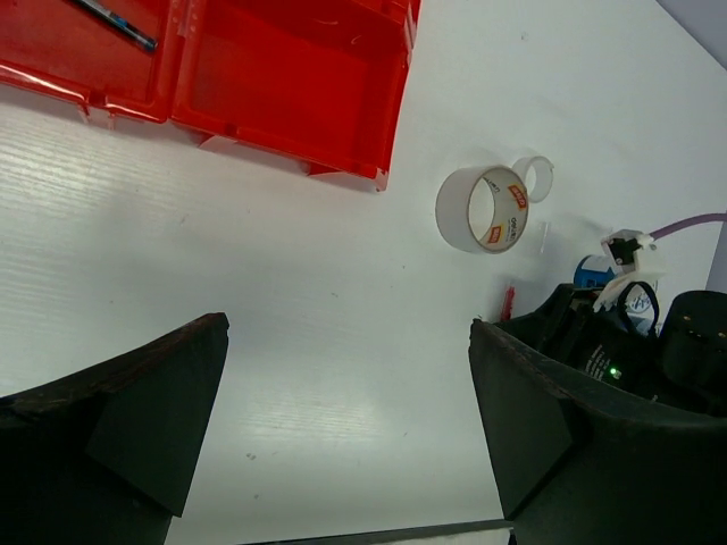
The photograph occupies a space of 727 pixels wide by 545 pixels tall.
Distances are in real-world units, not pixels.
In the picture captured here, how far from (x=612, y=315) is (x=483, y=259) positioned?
0.139 m

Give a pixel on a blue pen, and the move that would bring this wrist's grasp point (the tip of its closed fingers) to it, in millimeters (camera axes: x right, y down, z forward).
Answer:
[115,21], offset (-158, -186, 143)

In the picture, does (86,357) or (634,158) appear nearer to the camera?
(86,357)

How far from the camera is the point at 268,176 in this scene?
364mm

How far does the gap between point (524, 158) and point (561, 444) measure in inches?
18.34

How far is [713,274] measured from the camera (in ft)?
2.467

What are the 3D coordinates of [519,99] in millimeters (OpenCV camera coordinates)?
(169, -192, 481)

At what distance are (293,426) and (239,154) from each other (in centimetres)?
24.2

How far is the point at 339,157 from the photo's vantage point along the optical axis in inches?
12.13

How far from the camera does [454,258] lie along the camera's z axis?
0.469 m

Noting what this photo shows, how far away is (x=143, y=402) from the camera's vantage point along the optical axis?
0.094m

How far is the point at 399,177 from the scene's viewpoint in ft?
1.386

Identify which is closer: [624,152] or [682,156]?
[624,152]

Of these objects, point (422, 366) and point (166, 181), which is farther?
point (422, 366)

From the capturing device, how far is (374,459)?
45.7cm

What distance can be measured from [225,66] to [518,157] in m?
0.319

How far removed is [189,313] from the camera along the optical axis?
34.9 cm

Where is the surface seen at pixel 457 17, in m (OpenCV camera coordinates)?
(0.091, -0.251, 0.428)
